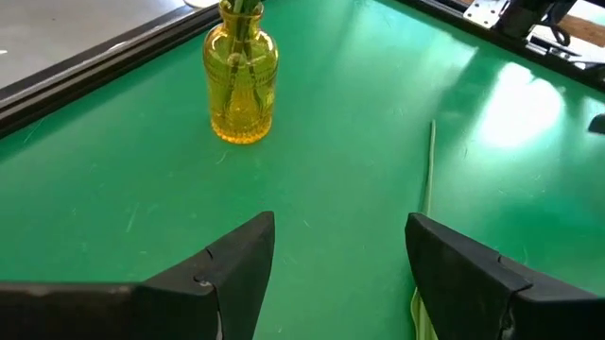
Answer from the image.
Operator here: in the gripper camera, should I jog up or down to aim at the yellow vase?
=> up
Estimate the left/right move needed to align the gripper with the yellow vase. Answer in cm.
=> 6.4 to the left
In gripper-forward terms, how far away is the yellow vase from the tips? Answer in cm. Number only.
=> 17.6
